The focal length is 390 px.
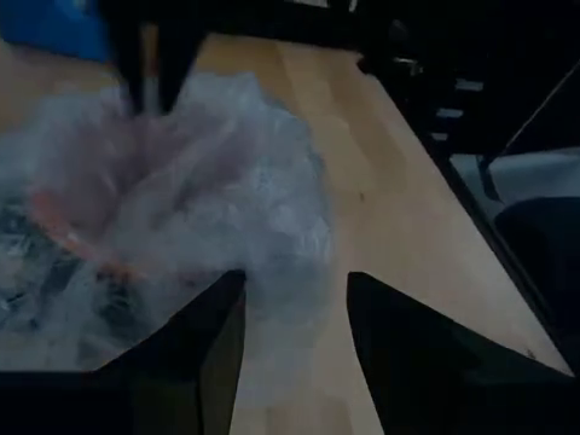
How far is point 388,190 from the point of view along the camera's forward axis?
1.103 feet

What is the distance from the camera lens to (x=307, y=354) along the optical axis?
0.22 metres

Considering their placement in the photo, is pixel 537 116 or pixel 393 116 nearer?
pixel 393 116

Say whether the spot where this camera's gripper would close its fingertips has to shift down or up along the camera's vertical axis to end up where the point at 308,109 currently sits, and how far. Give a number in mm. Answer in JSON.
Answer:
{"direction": "up", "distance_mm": 126}

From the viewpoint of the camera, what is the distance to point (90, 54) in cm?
34.2

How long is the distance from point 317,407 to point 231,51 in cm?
36.8

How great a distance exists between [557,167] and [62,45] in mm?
2263

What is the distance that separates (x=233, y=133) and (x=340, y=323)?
0.459 feet

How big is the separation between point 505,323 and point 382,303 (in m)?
0.23

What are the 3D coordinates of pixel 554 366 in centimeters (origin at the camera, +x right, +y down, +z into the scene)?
(16.8, 9.6, 26.2)

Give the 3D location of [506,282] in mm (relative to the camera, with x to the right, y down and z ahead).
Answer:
(160, 48, 302)

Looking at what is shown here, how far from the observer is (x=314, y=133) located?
36.2 cm

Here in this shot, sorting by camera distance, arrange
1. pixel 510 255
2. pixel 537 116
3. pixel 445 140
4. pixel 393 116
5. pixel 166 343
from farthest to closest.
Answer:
pixel 537 116 > pixel 445 140 > pixel 393 116 > pixel 510 255 > pixel 166 343

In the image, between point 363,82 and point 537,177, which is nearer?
point 363,82

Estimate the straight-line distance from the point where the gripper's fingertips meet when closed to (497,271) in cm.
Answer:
25.2

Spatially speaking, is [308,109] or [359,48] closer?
[308,109]

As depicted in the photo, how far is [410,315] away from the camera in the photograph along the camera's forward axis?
0.08 meters

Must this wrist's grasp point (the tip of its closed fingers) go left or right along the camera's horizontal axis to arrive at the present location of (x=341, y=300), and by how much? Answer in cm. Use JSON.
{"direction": "right", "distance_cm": 3.1}

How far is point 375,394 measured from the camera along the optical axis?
0.292ft

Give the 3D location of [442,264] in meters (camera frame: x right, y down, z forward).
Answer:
(0.111, 0.034, 0.295)

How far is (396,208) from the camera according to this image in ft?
1.06

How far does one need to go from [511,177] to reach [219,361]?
6.826 feet

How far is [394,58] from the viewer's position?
543mm

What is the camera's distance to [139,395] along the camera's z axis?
3.4 centimetres

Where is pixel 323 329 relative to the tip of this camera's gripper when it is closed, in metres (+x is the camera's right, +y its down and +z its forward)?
(0.018, 0.045, 0.121)

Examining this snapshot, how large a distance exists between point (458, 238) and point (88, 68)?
0.35 metres

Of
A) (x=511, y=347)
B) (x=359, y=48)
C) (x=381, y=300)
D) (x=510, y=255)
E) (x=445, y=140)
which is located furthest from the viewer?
(x=445, y=140)
